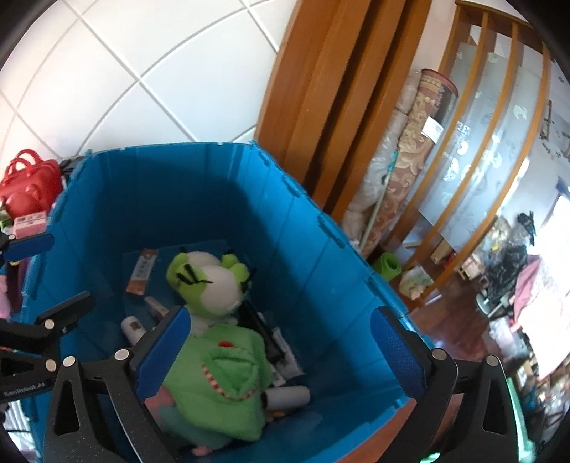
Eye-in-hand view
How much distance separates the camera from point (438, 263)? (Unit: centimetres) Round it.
224
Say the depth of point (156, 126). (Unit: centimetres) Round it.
57
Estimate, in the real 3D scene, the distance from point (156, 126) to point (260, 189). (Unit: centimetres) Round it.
48
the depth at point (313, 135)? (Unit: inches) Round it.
26
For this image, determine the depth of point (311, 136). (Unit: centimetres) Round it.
65
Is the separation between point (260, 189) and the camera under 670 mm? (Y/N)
Y
